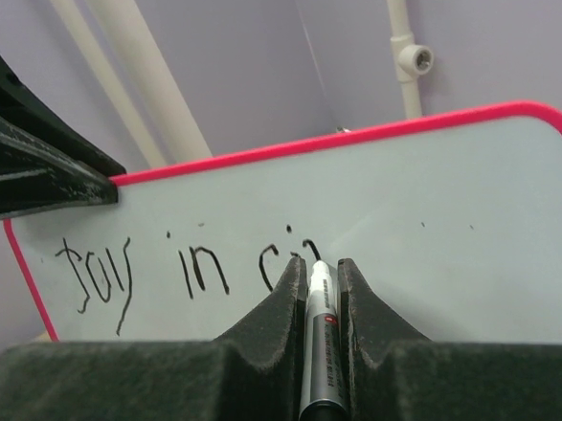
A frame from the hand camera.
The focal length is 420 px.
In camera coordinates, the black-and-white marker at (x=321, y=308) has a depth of 0.118 m.
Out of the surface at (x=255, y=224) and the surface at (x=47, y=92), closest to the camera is the surface at (x=255, y=224).
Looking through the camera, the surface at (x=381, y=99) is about 0.714 m away.
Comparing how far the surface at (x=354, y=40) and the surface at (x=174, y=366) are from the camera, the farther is the surface at (x=354, y=40).
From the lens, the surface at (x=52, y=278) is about 0.301 m away.
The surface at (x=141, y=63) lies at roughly 0.268 m from the camera.
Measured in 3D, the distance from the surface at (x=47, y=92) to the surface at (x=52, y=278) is 0.404 m.
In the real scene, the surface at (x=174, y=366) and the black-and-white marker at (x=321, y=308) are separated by 0.082 m, point to point.
